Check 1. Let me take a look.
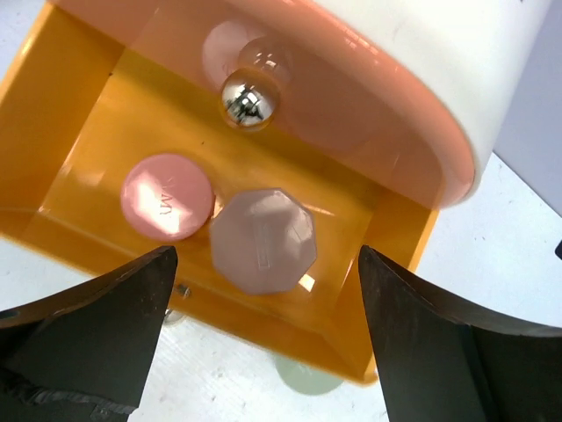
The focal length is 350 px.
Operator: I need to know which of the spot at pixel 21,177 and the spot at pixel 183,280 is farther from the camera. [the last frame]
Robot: The spot at pixel 183,280
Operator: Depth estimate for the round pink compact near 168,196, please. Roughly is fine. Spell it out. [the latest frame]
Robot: Twenty-one centimetres
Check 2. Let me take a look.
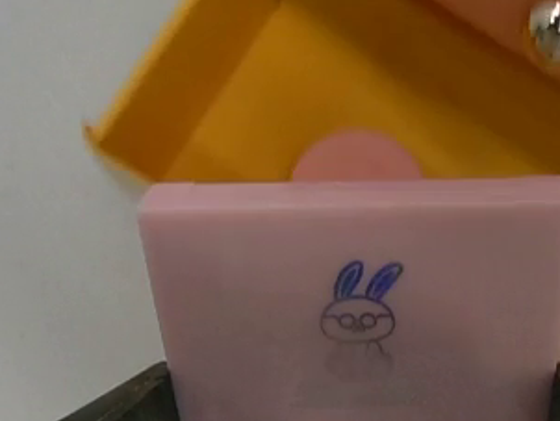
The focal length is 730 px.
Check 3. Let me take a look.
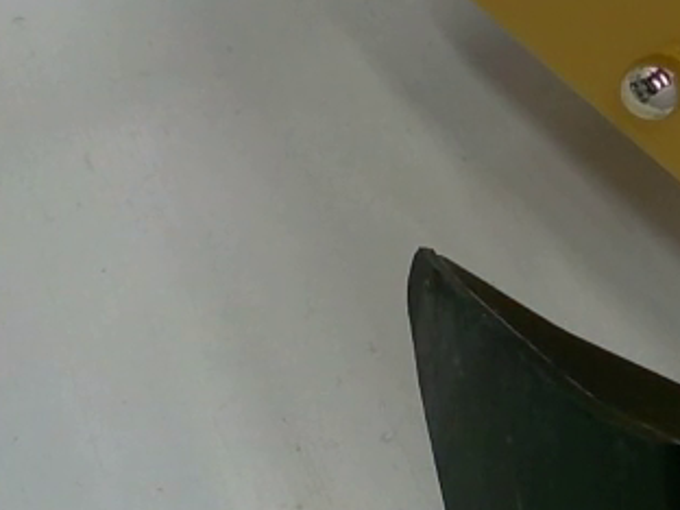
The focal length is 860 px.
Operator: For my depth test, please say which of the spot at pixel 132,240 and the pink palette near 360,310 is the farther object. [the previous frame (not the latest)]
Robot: The spot at pixel 132,240
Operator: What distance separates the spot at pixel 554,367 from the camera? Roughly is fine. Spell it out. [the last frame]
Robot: Ten centimetres
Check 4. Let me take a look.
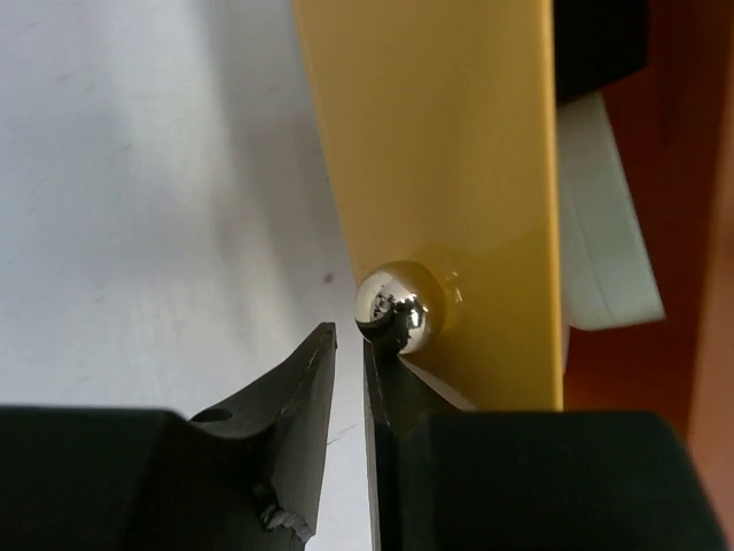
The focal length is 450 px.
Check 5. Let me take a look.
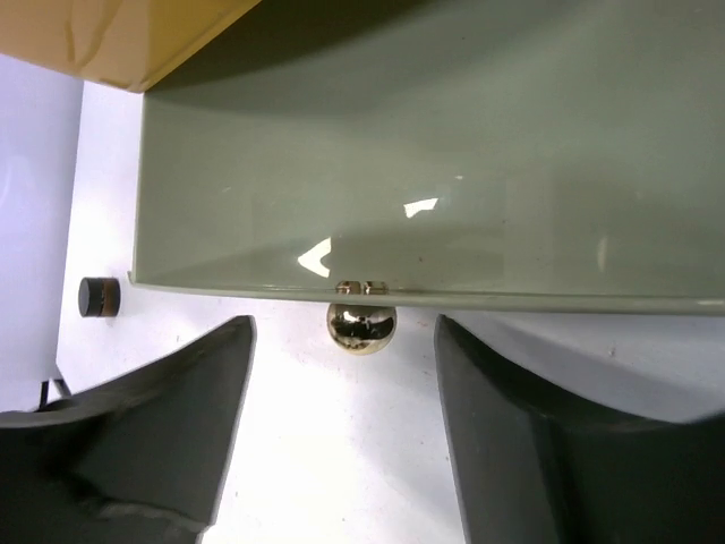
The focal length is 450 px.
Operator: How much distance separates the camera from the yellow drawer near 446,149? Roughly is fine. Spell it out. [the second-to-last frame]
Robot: Ten centimetres
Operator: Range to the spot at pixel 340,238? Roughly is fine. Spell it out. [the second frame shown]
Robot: Thirteen centimetres
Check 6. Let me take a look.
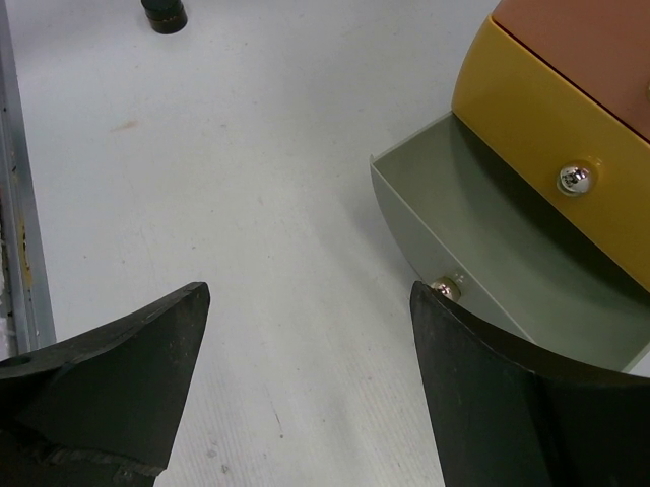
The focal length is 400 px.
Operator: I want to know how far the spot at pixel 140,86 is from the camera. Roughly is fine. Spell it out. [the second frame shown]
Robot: Twenty-four centimetres
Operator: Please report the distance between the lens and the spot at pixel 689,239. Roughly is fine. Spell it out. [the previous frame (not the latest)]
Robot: Thirteen centimetres
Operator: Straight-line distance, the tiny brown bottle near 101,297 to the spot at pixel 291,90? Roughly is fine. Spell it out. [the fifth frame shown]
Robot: Forty centimetres
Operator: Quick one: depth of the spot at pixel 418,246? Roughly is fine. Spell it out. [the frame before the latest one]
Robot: Twenty centimetres
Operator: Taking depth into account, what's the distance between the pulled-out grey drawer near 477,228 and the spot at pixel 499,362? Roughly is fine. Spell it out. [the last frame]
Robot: Thirty centimetres
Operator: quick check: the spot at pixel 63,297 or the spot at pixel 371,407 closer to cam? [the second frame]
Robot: The spot at pixel 371,407
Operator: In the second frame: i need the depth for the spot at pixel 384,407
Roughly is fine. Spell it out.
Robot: Fourteen centimetres
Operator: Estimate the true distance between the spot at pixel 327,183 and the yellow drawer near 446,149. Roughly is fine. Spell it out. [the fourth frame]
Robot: Fifteen centimetres
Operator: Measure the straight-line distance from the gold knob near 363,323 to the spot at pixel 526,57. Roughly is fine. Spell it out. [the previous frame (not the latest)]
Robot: Twelve centimetres
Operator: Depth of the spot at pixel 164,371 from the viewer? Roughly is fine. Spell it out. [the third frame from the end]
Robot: Twenty-two centimetres
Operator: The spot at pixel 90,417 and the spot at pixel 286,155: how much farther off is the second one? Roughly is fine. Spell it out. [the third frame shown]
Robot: Six centimetres
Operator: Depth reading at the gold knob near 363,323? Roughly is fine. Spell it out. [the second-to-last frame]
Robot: Fourteen centimetres
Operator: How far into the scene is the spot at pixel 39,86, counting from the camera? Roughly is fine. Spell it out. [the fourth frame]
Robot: Seventeen centimetres
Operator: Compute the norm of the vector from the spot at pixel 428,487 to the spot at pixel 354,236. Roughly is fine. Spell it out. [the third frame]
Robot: Twelve centimetres
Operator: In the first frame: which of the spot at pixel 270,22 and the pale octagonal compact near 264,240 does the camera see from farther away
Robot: The pale octagonal compact near 264,240
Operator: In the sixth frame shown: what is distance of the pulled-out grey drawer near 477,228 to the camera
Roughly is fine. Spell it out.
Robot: Thirty-six centimetres
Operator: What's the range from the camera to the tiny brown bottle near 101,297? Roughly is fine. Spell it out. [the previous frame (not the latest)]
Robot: Forty-nine centimetres
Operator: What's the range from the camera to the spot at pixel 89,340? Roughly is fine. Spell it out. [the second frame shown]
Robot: Thirty-nine centimetres
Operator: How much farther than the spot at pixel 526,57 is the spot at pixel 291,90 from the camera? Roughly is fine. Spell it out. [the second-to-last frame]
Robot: Four centimetres
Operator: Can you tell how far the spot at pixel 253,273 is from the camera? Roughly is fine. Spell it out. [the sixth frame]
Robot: Thirty-seven centimetres
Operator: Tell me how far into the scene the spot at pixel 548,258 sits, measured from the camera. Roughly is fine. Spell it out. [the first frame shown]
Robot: Thirty-eight centimetres
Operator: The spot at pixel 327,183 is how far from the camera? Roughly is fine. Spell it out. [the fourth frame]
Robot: Twenty-four centimetres
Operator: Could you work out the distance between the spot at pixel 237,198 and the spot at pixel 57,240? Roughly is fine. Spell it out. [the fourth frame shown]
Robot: Eight centimetres
